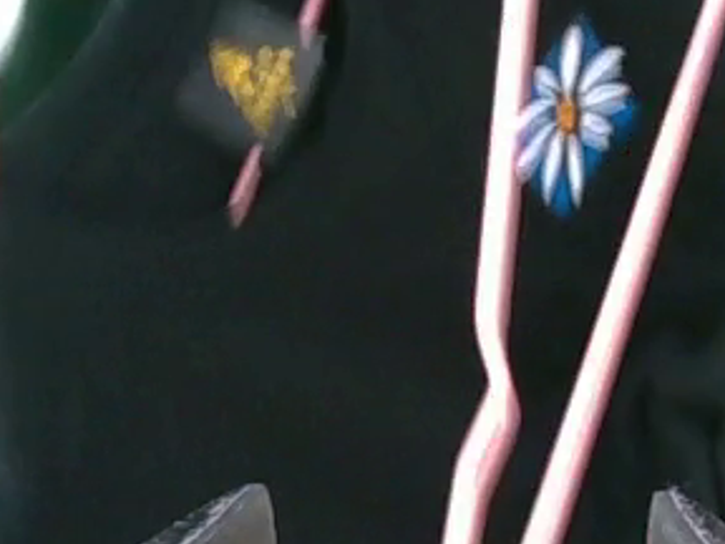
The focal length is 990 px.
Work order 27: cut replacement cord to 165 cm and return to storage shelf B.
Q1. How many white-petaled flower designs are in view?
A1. One

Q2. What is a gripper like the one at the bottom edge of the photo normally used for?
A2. Grasping and holding objects

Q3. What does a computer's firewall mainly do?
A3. Blocks unwanted network traffic

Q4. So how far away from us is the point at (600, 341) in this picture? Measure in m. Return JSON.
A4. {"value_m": 0.509}

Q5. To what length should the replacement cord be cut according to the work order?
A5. The replacement cord should be cut to 165 cm.

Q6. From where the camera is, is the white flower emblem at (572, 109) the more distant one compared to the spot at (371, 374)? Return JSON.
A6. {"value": true}

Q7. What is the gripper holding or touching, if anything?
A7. The gripper doesn't appear to be holding or touching anything.

